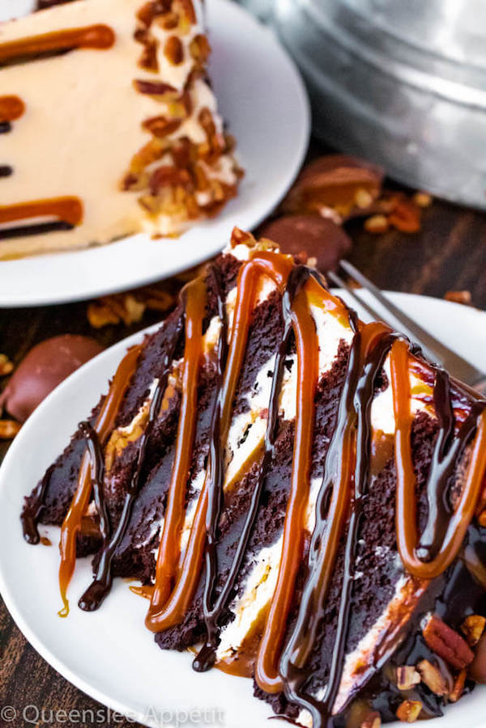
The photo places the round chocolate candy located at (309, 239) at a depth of 0.441 m.
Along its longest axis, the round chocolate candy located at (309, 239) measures 0.031 m.
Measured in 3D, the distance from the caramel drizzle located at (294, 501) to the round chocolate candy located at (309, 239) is 0.149 m.
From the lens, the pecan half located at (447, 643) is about 0.301 m away.
